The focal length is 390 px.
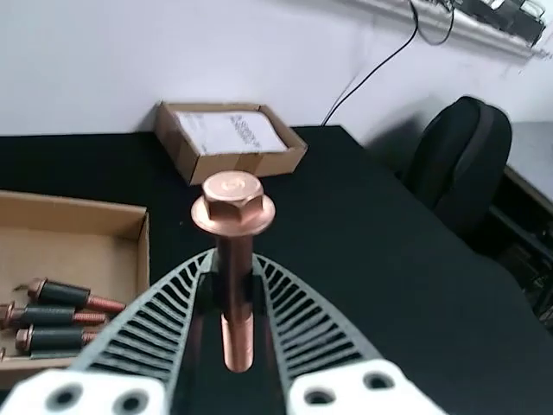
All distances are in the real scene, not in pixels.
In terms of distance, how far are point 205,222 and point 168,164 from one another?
0.422 metres

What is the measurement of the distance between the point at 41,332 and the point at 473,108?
3.051ft

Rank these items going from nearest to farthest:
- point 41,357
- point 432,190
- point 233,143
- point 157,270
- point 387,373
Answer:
point 387,373, point 41,357, point 157,270, point 233,143, point 432,190

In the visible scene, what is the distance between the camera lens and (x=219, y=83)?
556 mm

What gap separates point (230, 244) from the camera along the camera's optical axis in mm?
106

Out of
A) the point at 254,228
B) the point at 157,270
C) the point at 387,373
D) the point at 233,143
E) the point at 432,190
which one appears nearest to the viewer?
the point at 387,373

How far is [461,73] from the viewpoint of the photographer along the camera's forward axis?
91.0 centimetres

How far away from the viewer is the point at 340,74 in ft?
2.258

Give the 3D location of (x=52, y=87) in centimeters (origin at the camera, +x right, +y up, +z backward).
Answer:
(-23.8, 12.6, -43.6)

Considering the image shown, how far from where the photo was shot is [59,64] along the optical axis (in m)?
0.423

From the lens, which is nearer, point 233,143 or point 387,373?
point 387,373

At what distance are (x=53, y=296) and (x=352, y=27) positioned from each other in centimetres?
55.6

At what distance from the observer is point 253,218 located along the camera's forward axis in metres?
0.106

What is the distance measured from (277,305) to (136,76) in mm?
451

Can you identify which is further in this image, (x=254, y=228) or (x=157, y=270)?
(x=157, y=270)

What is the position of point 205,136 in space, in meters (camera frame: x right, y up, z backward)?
(-0.080, 0.084, -0.506)

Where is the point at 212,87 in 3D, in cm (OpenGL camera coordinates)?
(-7.8, 16.0, -55.4)

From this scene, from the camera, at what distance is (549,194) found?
1120 millimetres

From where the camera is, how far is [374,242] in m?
0.587

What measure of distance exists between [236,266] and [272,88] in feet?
1.796

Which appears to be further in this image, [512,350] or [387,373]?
[512,350]

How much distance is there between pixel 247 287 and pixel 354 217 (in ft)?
1.680

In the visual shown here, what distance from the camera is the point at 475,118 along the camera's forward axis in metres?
0.890
